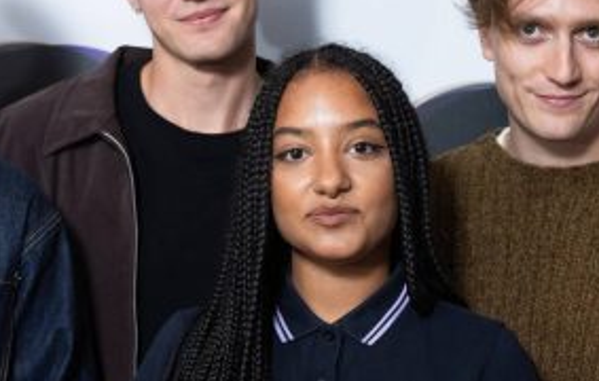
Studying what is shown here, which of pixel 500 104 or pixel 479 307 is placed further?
pixel 500 104

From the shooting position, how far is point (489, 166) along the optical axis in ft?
6.92

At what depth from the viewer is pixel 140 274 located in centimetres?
221

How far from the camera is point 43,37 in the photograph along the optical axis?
2661 mm

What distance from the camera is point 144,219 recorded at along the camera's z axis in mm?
2238

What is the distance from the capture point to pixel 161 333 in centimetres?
183

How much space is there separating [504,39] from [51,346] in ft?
2.53

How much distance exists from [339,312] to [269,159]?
0.21m

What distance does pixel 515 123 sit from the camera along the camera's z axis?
2.10 metres

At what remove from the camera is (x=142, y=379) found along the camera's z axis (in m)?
1.79

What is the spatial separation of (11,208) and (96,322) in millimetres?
273

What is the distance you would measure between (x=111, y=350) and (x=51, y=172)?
306 millimetres

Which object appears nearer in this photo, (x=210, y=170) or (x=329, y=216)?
(x=329, y=216)

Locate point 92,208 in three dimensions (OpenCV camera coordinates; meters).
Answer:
(-0.32, 0.03, 2.21)

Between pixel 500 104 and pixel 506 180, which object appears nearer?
pixel 506 180

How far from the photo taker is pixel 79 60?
2678mm

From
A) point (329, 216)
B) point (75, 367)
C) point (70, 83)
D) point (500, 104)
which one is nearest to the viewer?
point (329, 216)

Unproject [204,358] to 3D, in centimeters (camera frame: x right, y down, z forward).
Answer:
(-12, 21, 175)

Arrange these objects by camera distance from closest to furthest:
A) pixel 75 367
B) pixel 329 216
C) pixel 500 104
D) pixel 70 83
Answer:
pixel 329 216, pixel 75 367, pixel 70 83, pixel 500 104

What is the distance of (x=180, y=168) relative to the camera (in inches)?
89.5

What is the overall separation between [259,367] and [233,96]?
705 millimetres

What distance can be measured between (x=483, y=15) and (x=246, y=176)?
1.62ft

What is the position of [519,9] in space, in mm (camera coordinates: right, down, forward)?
(309, -253, 2027)
